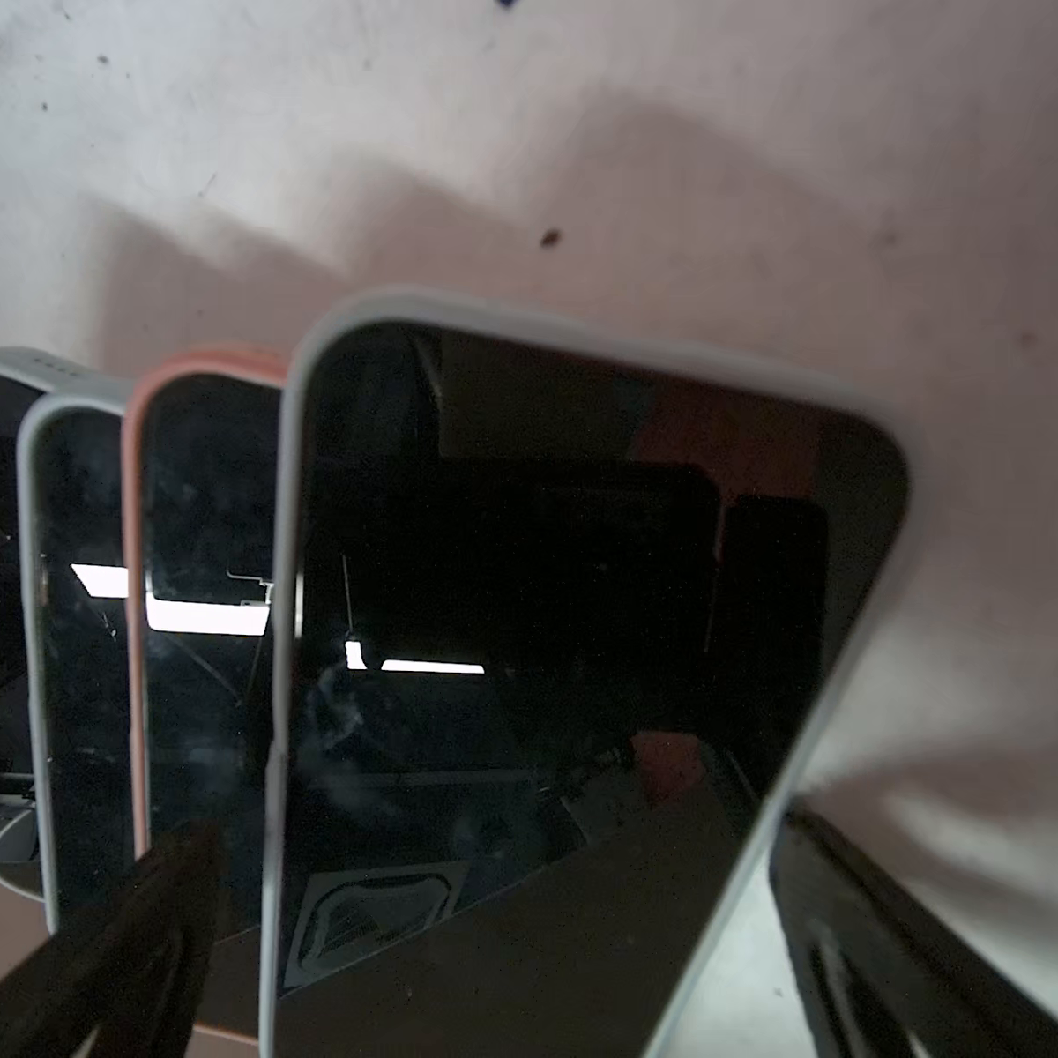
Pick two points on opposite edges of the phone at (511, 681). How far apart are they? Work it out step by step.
Physical size: about 8.3 cm
Edge pixels: (274, 671), (832, 695)
Size in pixels = sqrt((832 - 274)^2 + (695 - 671)^2) = 559 px
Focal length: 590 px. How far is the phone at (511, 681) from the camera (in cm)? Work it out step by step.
Depth = focal length * physical size / size in pixels = 590 * 8.3 / 559 = 8.8 cm
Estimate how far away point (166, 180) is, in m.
0.112
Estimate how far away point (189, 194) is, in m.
0.110
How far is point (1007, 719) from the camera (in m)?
0.080
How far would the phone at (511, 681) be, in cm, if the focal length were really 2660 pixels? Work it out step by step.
Depth = focal length * physical size / size in pixels = 2660 * 8.3 / 559 = 39.5 cm
